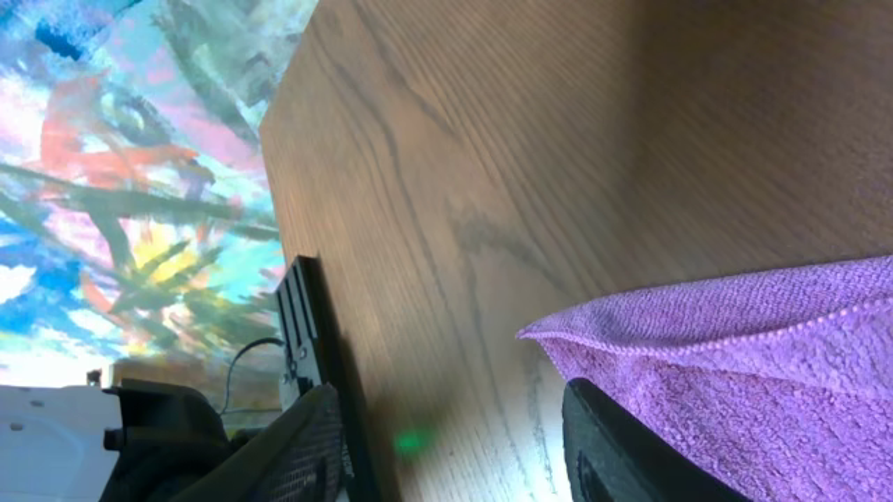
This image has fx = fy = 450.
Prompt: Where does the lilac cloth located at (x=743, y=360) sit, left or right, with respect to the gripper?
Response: right

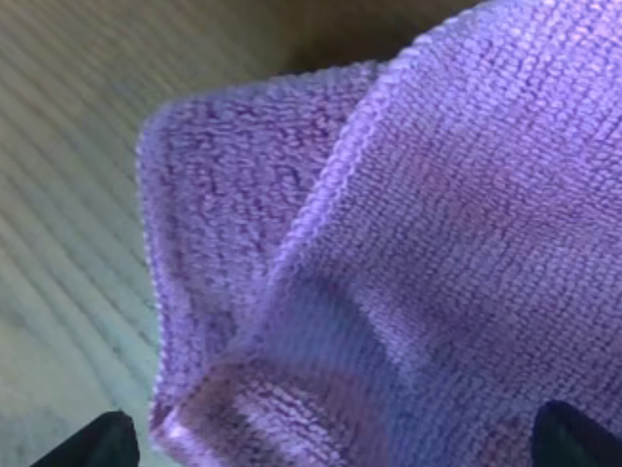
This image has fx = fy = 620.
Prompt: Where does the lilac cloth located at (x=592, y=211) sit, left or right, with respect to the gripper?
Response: right

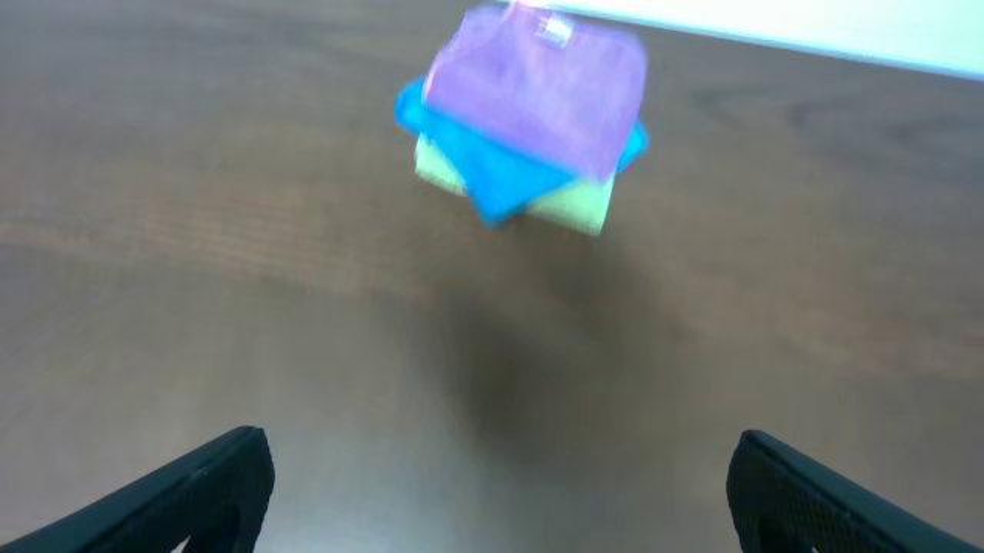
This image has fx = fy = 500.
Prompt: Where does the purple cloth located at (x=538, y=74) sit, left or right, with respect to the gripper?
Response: right

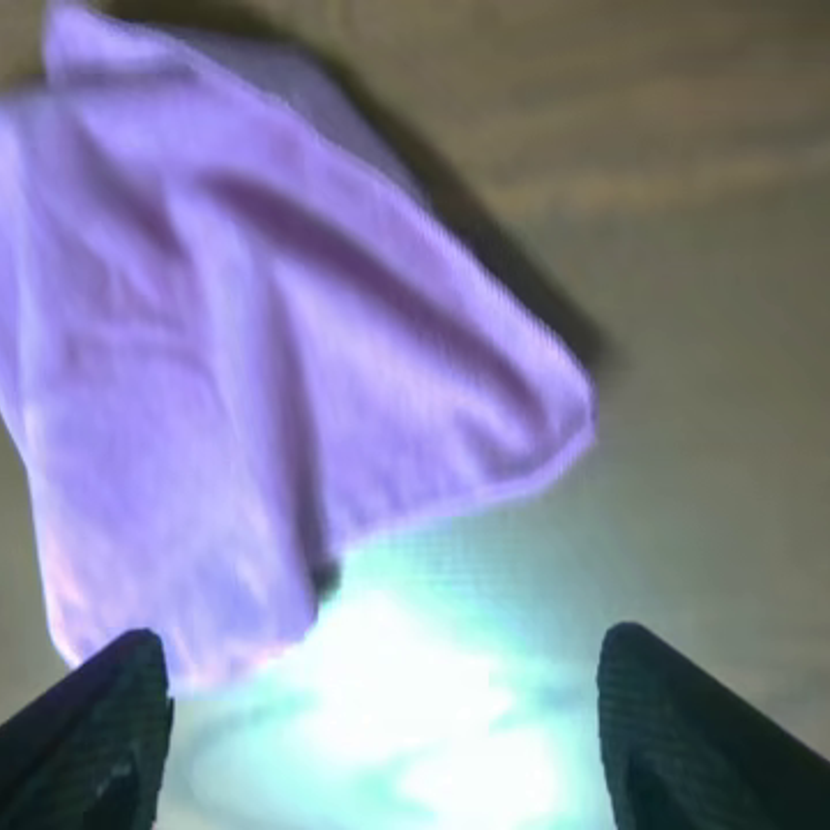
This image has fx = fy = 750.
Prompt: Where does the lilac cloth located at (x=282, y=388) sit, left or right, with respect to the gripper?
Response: left

